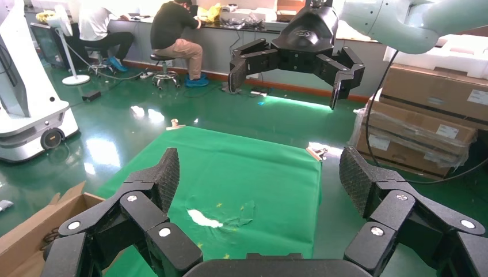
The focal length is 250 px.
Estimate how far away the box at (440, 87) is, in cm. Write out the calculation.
True span ≈ 29.5 cm
Opposite edges: (433, 116), (445, 70)
Span in the image = sqrt((445 - 433)^2 + (116 - 70)^2) = 48 px
Distance from the camera = focal length * true span / span in the image = 250 * 29.5 / 48 = 153.6 cm
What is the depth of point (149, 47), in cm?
352.7
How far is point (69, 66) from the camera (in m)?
3.508
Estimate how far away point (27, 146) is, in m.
1.868
